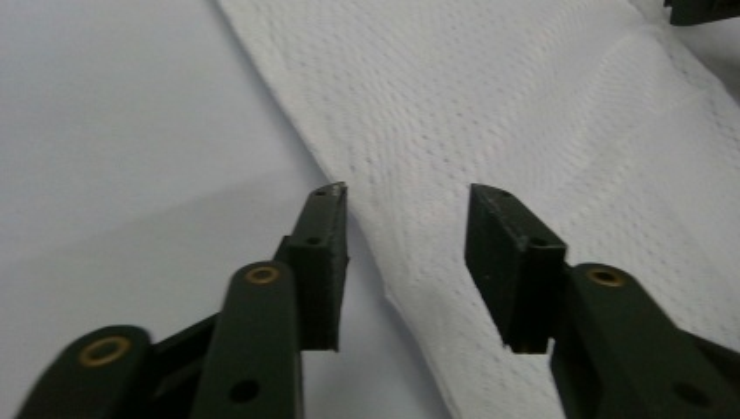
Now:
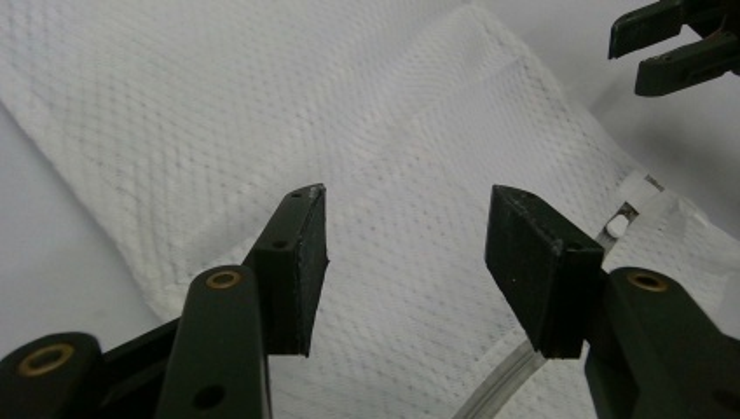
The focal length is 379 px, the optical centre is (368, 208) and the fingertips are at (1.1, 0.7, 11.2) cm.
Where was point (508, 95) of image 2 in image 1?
[698, 128]
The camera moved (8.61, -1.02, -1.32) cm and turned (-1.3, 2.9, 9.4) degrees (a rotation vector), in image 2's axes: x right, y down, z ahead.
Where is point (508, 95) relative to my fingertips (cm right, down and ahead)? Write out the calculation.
Match in image 1: (698, 128)
Lens distortion: small
Without the rotation = (698, 128) rotated by (1.3, -2.9, -9.4) degrees = (650, 73)
Shift in x = 650 - 508 = 142 px
Pixels from centre = 650 - 368 = 282 px
Depth = (focal length × move right - pixels from centre × move ahead) / shift = (379 × 8.61 - 282 × (-1.32)) / 142 = (3263.19 - (-372.24)) / 142 = 3635.43 / 142 = 25.6 cm
Right of the camera ≈ 9.6 cm
Down from the camera ≈ -7.7 cm
Offset = (right, down, depth) - fingertips = (9.6, -7.7, 25.6) - (1.1, 0.7, 11.2) = (8.5, -8.4, 14.4) cm
Between the fingers? no
